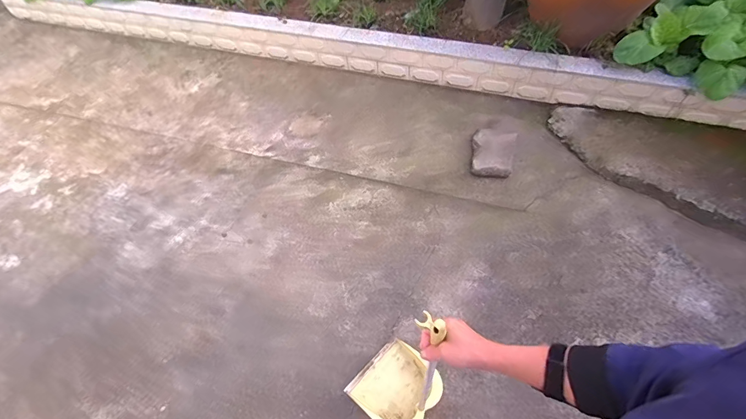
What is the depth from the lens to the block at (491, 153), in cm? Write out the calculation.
Opposite edges: (493, 129), (493, 177)
Real size parallel to the image plane ~ 24.4 cm
Apparent size = 177 - 129 = 48 px
Focal length ~ 380 px
Depth = focal length * real size / apparent size = 380 * 24.4 / 48 = 193.2 cm
